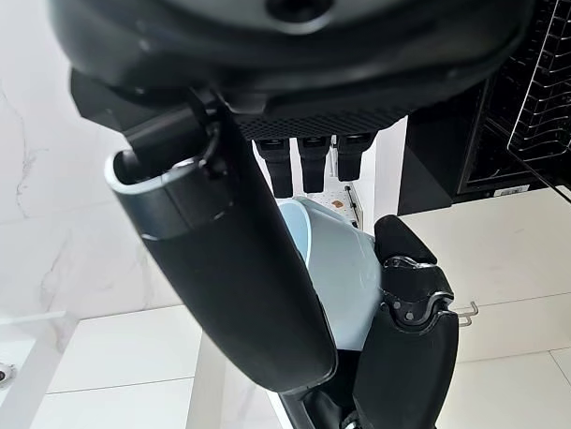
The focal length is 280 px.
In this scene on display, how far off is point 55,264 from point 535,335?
5.019 ft

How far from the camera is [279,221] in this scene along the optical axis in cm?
7.3

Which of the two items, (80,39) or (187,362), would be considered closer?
(80,39)

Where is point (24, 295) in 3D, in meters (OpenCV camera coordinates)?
(-0.960, 0.298, 1.015)

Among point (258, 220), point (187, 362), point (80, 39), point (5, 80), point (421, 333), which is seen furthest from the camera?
point (187, 362)

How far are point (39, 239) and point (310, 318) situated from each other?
109.3cm

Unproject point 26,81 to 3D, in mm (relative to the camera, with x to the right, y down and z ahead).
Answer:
(-561, -287, 608)

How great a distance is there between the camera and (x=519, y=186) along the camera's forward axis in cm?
48.9

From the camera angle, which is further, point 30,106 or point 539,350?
point 539,350

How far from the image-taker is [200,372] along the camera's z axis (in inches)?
33.33

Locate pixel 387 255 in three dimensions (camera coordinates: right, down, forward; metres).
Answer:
(0.054, 0.022, 0.150)

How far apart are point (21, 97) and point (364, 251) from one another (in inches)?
33.12

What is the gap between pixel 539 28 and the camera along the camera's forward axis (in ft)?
1.177

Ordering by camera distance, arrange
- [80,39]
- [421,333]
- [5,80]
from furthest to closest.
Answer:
[5,80]
[421,333]
[80,39]

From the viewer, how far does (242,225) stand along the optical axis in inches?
2.52

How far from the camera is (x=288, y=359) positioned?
3.16 inches

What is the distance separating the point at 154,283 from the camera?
3.242ft

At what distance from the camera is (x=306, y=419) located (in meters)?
0.140

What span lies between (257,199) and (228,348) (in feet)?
0.140

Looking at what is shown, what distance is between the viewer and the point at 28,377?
897mm

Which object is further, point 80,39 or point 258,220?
point 258,220

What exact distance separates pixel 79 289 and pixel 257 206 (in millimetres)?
1221
